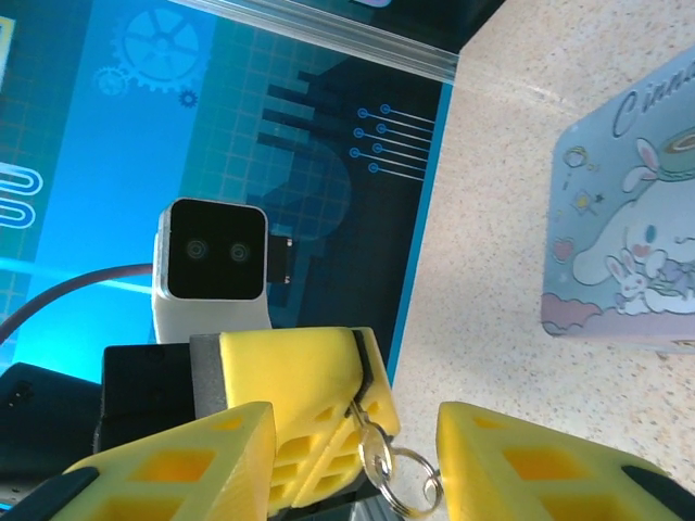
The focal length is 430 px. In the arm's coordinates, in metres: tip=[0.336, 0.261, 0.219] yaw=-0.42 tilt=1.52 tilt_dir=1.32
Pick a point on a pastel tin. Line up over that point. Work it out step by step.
Pastel tin: at (642, 217)
Where the gripper would land: right of the picture
Offset right in the picture ~ 0.024 m (as if seen from straight overhead; perspective puts the point's pixel left of the landing spot)
Offset up in the picture ~ 0.114 m
Picture right, in the arm's axes = (cos(yaw), sin(yaw)) = (cos(-0.42), sin(-0.42)) = (0.913, -0.408)
Picture up, in the arm's axes = (-sin(yaw), cos(yaw)) = (0.408, 0.913)
Move = offset right * picture right + offset up * picture up = 0.024 * (0.913, -0.408) + 0.114 * (0.408, 0.913) = (0.068, 0.094) m
Goal = tip + move = (0.336, 0.261) + (0.068, 0.094) = (0.404, 0.355) m
Distance to move = sqrt(0.068**2 + 0.094**2) = 0.116 m
Lined up before the move (within 0.02 m)? 0.116 >= 0.02, so no
